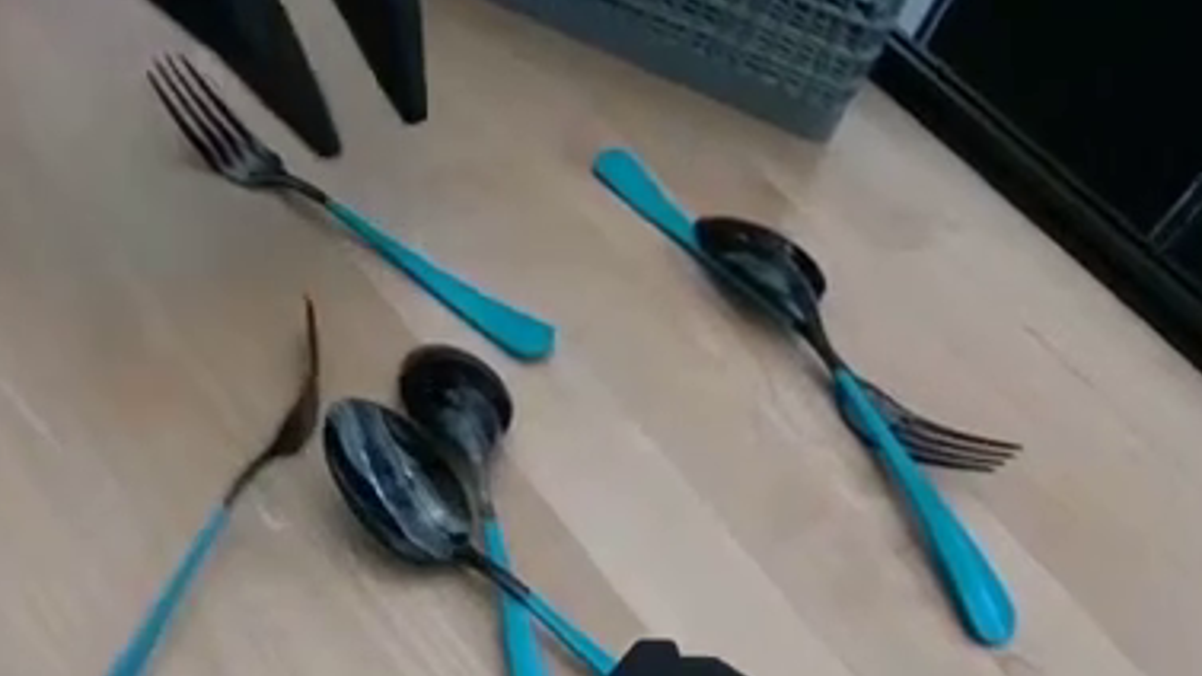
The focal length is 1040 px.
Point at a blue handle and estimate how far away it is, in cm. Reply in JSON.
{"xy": [967, 572], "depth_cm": 33.9}
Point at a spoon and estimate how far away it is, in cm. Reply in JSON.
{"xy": [447, 390], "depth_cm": 32.3}
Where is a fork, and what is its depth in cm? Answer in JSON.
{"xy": [221, 138], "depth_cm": 37.6}
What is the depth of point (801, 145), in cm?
46.6
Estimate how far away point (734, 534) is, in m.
0.33
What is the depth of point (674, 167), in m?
0.43
